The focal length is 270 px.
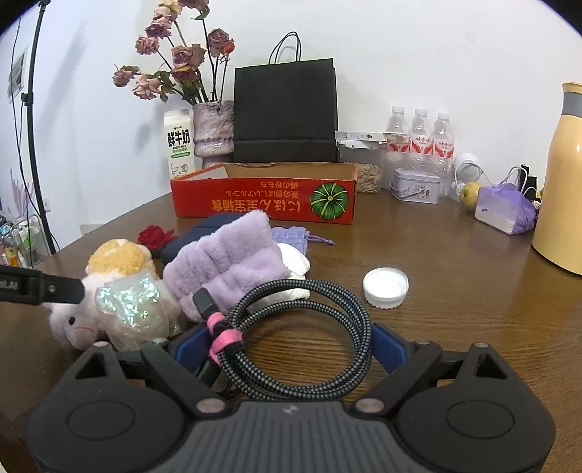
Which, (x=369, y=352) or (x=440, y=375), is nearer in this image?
(x=440, y=375)

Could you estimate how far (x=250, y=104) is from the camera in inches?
22.87

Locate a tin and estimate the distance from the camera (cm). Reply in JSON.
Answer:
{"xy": [415, 189], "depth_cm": 55.1}

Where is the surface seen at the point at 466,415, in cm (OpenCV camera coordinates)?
(4.0, 3.5, 4.5)

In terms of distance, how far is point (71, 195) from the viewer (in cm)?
100.1

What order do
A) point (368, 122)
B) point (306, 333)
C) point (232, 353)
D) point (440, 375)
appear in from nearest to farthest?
point (440, 375)
point (232, 353)
point (306, 333)
point (368, 122)

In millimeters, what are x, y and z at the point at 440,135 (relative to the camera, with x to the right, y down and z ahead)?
(382, -328, 565)

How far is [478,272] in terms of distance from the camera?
28.0 centimetres

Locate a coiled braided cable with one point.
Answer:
(302, 338)

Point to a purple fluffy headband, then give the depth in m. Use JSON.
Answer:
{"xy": [229, 262], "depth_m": 0.183}

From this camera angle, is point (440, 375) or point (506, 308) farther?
point (506, 308)

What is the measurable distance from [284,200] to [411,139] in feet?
1.336

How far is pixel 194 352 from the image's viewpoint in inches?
4.36

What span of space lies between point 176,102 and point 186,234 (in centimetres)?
67.8

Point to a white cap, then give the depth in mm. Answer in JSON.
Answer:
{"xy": [386, 287], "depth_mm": 241}

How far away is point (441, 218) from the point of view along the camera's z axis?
1.518 ft

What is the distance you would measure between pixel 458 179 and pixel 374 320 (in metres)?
0.572

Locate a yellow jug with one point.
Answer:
(560,182)

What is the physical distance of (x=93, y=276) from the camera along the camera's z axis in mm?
188

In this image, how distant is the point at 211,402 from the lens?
0.057 metres

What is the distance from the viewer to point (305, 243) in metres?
0.345

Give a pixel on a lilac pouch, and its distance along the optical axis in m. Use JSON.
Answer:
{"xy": [291, 237], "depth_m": 0.355}

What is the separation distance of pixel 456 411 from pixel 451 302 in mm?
220
